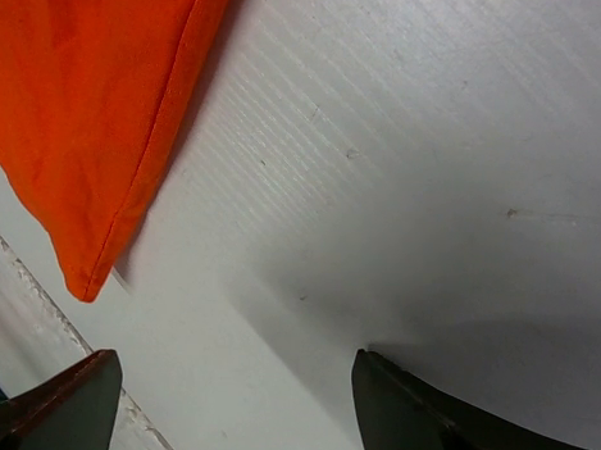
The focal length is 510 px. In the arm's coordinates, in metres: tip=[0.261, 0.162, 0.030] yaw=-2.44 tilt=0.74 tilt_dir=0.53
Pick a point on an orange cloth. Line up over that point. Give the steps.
Orange cloth: pixel (68, 81)
Spot straight below the gripper: (288, 315)
Offset right in the image: about -0.087 m
Offset up in the image: about 0.058 m
Image right, in the arm's axes = (cos(yaw), sin(yaw)) = (cos(-2.44), sin(-2.44)) = (-0.764, -0.645)
Image up, in the arm's axes = (-sin(yaw), cos(yaw)) = (0.645, -0.764)
Move = offset right * image right + offset up * image up = -0.087 * (-0.764, -0.645) + 0.058 * (0.645, -0.764) = (0.104, 0.012) m
Goal = tip + move = (0.261, 0.162) + (0.104, 0.012) = (0.365, 0.174) m
Distance to move = sqrt(0.104^2 + 0.012^2) = 0.105 m
Lined up already (within 0.02 m)? 0.105 >= 0.02, so no
